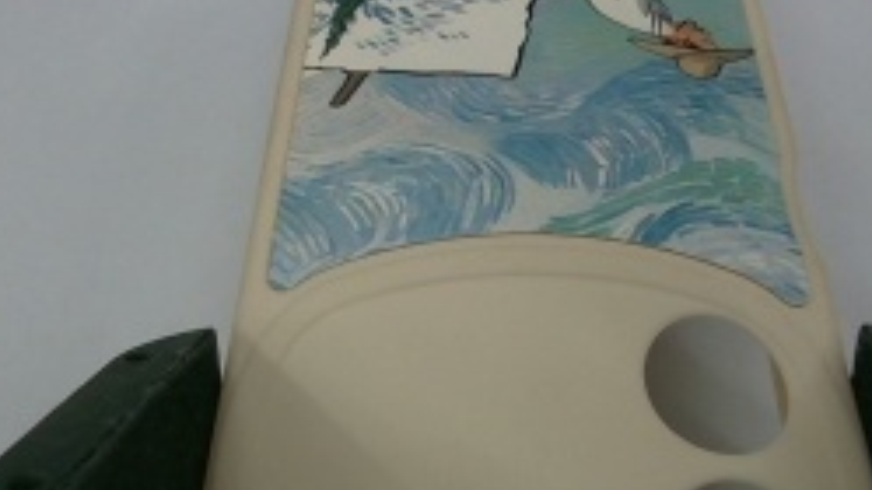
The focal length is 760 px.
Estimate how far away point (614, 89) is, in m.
0.099
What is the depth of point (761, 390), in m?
0.081
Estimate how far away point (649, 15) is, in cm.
10.8
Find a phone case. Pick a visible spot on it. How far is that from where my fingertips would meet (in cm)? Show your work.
Where the fingertips would meet: at (528, 362), depth: about 11.2 cm
Phone case: at (534, 386), depth: about 7.9 cm
Ahead = object depth - fingertip depth = 7.9 - 11.2 = -3.3 cm
Right of the fingertips: about -0.2 cm
Down from the fingertips: about 0.1 cm
Total distance = sqrt(ahead^2 + right^2 + down^2) = sqrt((-3.3)^2 + (-0.2)^2 + 0.1^2) = 3.3 cm
